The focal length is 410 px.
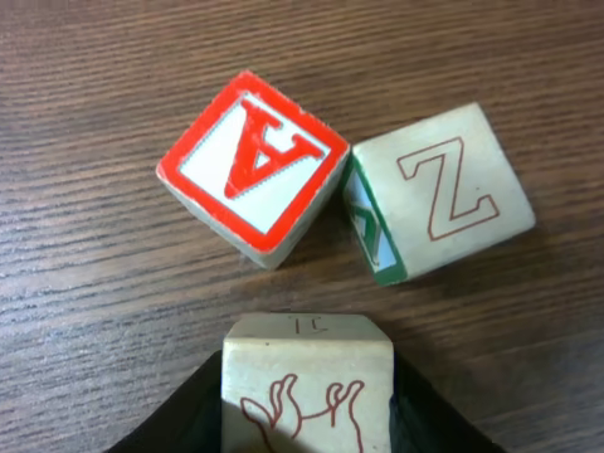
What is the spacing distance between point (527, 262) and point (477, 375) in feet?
0.112

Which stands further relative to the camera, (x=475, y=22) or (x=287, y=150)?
(x=475, y=22)

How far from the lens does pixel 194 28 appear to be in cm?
12.5

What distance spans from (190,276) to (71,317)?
32 millimetres

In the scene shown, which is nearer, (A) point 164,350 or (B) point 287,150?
(B) point 287,150

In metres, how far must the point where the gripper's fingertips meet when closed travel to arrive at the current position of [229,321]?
0.025

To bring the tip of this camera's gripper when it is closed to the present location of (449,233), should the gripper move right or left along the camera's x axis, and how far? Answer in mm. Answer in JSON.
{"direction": "right", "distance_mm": 28}

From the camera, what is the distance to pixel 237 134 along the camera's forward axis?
0.279ft

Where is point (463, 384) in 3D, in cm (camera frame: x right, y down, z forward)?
(4.2, 4.1, 10.4)

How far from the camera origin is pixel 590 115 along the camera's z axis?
121 mm

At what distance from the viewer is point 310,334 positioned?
0.082 m

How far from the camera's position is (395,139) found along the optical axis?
0.282 ft

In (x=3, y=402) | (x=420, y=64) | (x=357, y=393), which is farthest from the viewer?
(x=420, y=64)

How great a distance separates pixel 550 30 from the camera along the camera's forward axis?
0.127 m

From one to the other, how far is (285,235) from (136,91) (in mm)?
72

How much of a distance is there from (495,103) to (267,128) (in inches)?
3.02

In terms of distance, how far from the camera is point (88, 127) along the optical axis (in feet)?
0.386

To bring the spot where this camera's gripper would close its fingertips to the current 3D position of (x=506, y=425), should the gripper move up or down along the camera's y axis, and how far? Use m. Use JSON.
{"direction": "down", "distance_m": 0.017}

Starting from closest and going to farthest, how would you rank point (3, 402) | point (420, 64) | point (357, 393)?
point (357, 393) < point (3, 402) < point (420, 64)

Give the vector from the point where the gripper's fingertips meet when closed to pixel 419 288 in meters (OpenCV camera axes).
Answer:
(0.030, -0.017, 0.014)

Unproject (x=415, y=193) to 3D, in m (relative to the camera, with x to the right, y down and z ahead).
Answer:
(0.024, -0.007, 0.084)

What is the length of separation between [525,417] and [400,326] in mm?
39

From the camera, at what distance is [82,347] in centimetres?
10.5

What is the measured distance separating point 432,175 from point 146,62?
0.298 feet

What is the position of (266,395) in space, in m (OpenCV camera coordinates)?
(-0.006, 0.030, 0.074)

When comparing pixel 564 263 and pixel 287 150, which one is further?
pixel 564 263

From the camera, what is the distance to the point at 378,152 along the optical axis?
85mm
